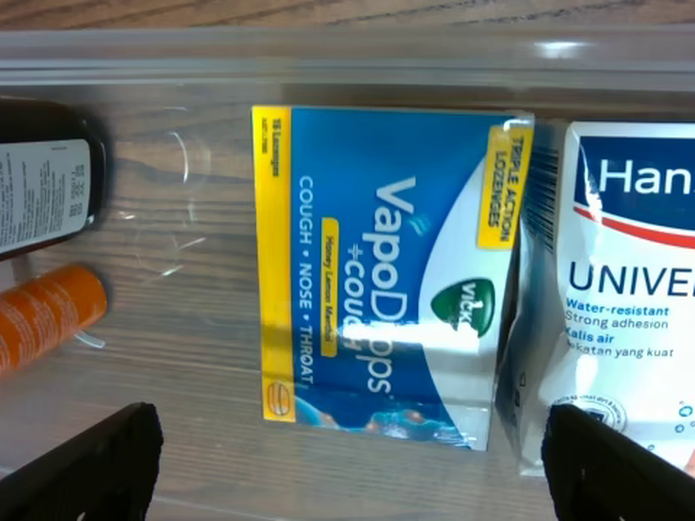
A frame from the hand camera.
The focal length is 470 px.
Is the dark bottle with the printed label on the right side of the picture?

No, the dark bottle is on the left side.

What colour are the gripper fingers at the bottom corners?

The gripper fingers are black.

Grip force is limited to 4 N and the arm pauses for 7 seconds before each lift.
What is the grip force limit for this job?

4 N

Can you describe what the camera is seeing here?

A clear plastic container sits on a wood-grain surface with several packaged items in it. A box of lozenges lies near the middle beside another printed box on the right, while a dark bottle and a cylindrical item are at the left. Two dark gripper fingers reach in from the lower corners.

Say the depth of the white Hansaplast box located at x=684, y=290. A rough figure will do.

It's roughly 0.12 metres from the lens.

